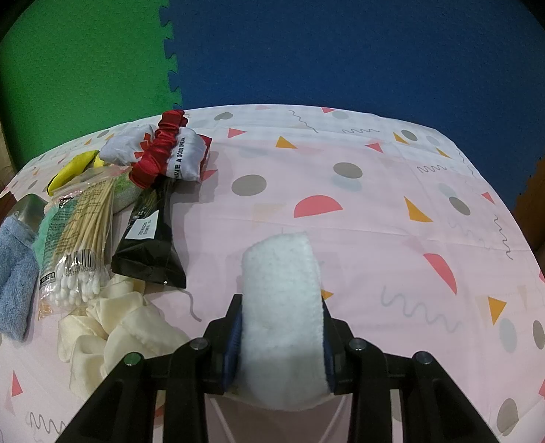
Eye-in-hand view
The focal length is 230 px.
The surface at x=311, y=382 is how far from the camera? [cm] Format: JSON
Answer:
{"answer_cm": 6.4}
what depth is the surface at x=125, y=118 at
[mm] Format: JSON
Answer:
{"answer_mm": 391}
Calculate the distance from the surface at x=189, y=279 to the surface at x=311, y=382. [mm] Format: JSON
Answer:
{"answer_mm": 100}
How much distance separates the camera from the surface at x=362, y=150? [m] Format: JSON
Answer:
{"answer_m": 0.260}
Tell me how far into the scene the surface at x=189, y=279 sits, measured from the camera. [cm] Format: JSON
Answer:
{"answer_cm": 13.5}
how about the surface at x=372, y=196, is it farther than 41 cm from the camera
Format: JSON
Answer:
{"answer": false}
